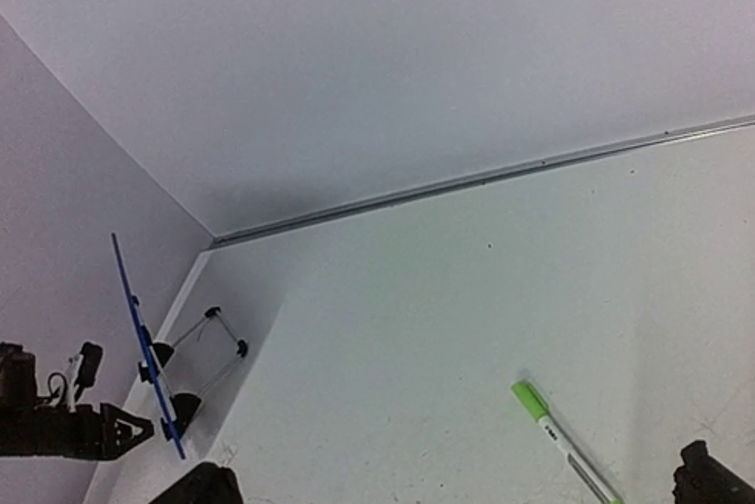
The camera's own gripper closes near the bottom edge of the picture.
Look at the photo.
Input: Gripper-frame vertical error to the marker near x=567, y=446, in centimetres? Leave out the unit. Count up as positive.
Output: -22.1
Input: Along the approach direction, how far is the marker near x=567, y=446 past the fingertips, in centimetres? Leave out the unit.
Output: 20.0
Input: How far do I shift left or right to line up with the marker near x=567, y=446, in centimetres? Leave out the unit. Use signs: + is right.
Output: 8.5
